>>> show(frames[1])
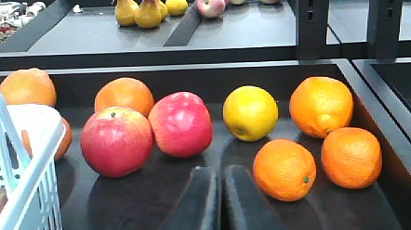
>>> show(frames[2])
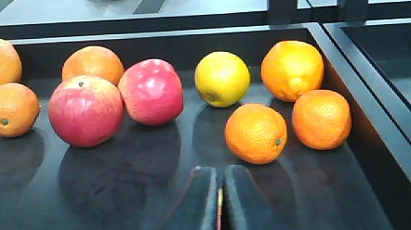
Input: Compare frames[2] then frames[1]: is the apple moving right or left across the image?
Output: Right
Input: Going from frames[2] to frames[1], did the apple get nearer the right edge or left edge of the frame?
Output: Right edge
